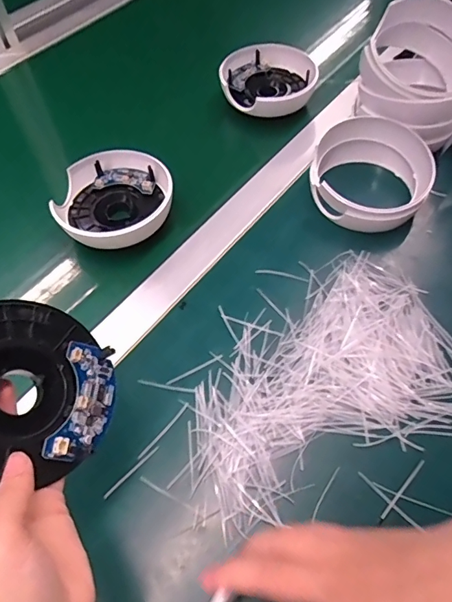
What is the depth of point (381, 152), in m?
0.429
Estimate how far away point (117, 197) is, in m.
0.434
